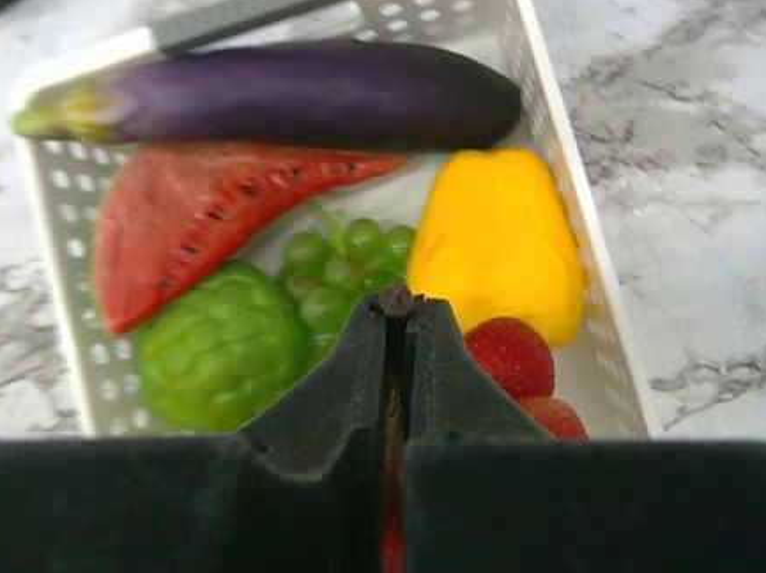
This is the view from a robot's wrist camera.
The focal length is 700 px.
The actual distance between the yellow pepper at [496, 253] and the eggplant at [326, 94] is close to 9.1cm.
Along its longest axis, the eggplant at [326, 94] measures 17.8cm.
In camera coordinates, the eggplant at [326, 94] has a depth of 27.4cm.
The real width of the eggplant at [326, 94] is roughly 3.8cm.
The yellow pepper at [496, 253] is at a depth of 26.5cm.
